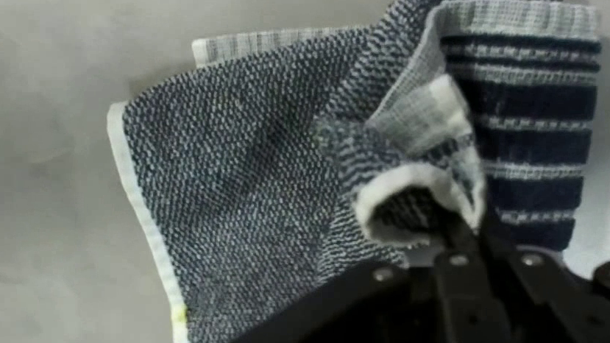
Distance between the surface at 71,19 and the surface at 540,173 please That's roughly 25.9 cm.
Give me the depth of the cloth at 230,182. The cloth at 230,182 sits about 28.0 cm away.
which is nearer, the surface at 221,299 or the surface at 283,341 I'd say the surface at 283,341.
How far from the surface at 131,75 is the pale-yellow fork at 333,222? I don't see any pale-yellow fork in this image.
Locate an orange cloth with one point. This image doesn't seem to have an orange cloth in it.
